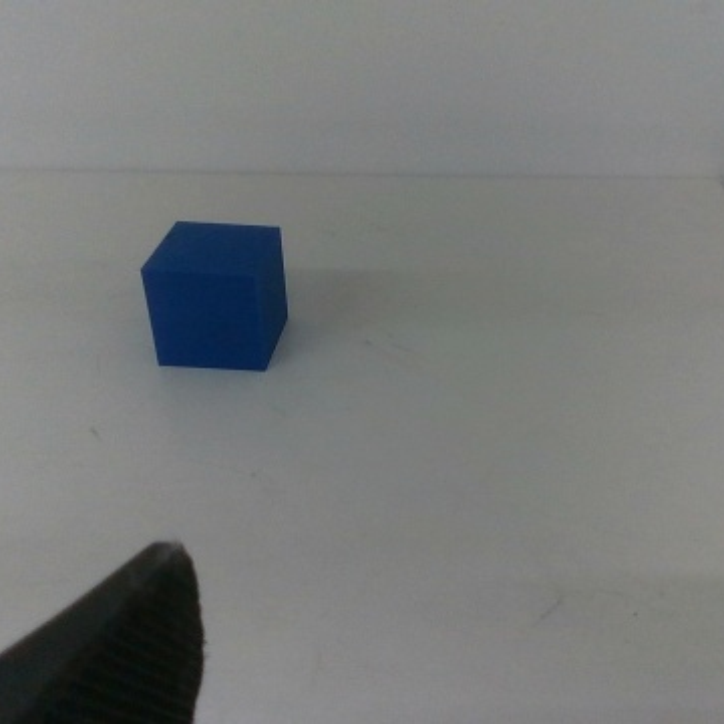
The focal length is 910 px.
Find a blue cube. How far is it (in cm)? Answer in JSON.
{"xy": [214, 294], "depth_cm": 40.7}
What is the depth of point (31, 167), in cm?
63.7
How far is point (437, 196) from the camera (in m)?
0.61
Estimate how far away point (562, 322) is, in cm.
47.8
